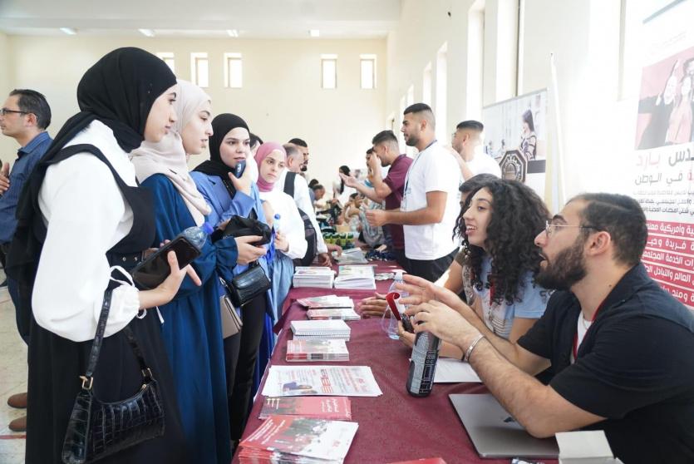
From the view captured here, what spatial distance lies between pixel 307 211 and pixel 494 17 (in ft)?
7.61

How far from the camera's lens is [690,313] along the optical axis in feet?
3.72

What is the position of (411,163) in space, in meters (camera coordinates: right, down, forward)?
(0.48, -0.51, 3.75)

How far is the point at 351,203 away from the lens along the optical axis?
297 inches

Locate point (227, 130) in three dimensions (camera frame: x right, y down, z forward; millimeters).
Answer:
(-549, -463, 2328)

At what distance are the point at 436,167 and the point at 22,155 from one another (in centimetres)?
238

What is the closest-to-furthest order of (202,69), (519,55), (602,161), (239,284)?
(239,284)
(602,161)
(519,55)
(202,69)

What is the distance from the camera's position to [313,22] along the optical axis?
34.5ft

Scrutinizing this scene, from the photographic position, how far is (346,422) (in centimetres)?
113

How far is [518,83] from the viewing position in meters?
4.03

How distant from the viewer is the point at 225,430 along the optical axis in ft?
5.76

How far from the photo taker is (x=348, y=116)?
14219 millimetres

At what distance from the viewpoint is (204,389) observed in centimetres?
160

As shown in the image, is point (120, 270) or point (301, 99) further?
point (301, 99)

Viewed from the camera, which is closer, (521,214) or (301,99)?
(521,214)

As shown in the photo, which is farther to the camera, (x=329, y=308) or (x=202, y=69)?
(x=202, y=69)

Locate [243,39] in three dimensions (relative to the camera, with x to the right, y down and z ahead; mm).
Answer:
(-2854, -5285, 13945)

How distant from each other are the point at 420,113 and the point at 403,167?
665mm

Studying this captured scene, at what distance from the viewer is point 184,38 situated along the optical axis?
1380 cm

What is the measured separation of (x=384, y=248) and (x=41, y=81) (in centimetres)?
1348

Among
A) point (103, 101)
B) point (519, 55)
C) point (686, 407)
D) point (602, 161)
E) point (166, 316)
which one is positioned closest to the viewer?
point (686, 407)

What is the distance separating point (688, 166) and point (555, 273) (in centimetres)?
85

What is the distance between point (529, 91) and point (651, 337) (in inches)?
111
